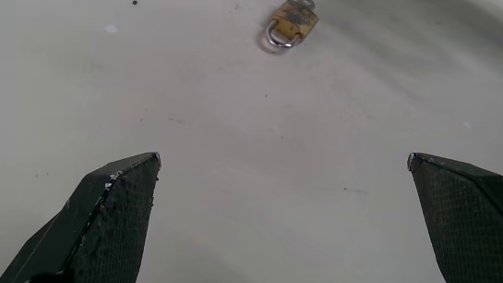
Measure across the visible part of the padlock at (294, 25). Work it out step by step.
Real size ≈ 2.4 cm
Endpoints: (277, 8), (305, 36)
Size in the image = sqrt((305 - 277)^2 + (36 - 8)^2) = 40 px
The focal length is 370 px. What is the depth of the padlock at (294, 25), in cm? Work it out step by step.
Distance from the camera = focal length * real size / size in the image = 370 * 2.4 / 40 = 22.2 cm
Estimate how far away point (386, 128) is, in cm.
19.3
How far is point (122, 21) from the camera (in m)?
0.176
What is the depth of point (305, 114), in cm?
18.1
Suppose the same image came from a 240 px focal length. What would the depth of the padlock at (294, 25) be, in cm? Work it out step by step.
Distance from the camera = focal length * real size / size in the image = 240 * 2.4 / 40 = 14.4 cm
